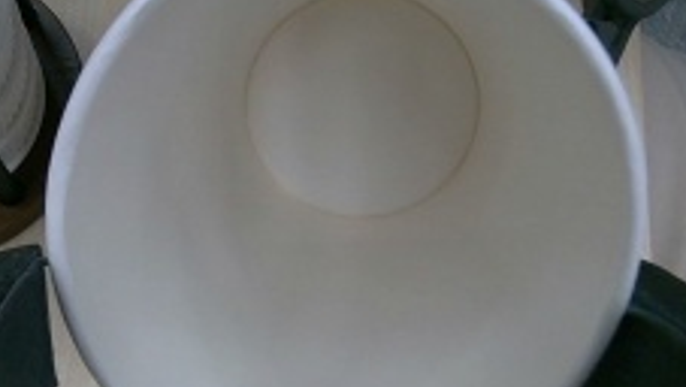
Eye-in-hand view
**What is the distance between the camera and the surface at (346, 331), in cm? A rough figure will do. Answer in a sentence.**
The camera sees the surface at (346, 331) at a depth of 10 cm.

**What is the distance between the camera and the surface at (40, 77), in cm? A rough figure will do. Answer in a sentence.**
The camera sees the surface at (40, 77) at a depth of 20 cm.

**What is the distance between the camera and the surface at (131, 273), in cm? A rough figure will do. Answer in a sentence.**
The camera sees the surface at (131, 273) at a depth of 9 cm.

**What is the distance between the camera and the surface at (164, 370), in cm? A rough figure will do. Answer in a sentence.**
The camera sees the surface at (164, 370) at a depth of 9 cm.

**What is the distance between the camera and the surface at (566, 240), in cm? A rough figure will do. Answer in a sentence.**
The camera sees the surface at (566, 240) at a depth of 9 cm.

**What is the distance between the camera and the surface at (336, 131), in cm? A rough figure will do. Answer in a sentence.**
The camera sees the surface at (336, 131) at a depth of 13 cm.

